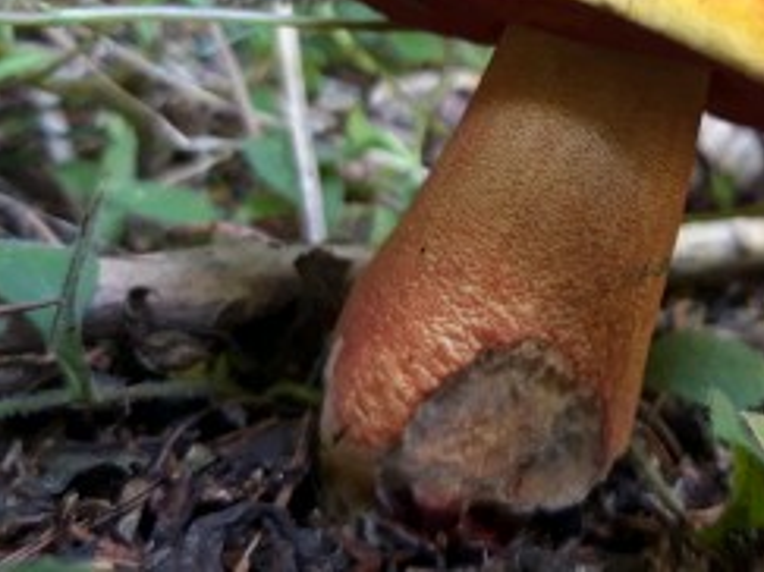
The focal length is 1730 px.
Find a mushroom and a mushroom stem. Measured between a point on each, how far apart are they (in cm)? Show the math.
Mushroom: at (592, 92), depth ≈ 26.1 cm
Mushroom stem: at (517, 284), depth ≈ 26.4 cm
Gap across the image ≈ 3.1 cm
Depth gap = 26.4 − 26.1 = 0.3 cm
Distance = √(gap across the image² + depth gap²) = √(3.1² + 0.3²) = 3.1 cm
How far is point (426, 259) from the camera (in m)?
0.268
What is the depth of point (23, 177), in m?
0.350
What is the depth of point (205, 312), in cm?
29.1
